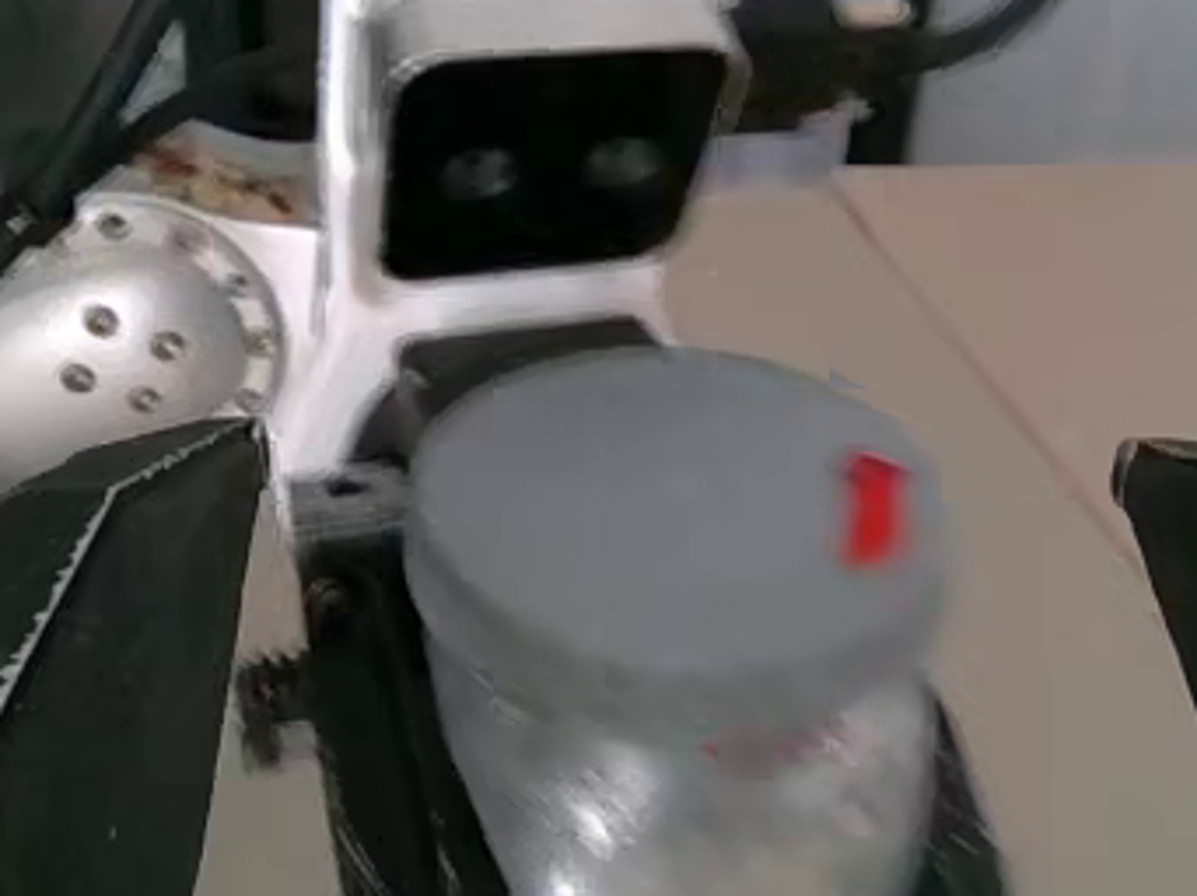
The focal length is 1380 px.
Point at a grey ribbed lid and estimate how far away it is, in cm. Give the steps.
Position in the image: (624, 523)
Opposite edges: (407, 540), (943, 540)
Span in pixels = 943 − 407 = 536 px
Physical span ≈ 4.3 cm
Distance from the camera = focal length × physical span / span in pixels = 1380 × 4.3 / 536 = 11.1 cm
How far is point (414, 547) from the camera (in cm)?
11.5
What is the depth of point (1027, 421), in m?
0.536
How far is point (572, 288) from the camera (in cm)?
17.9
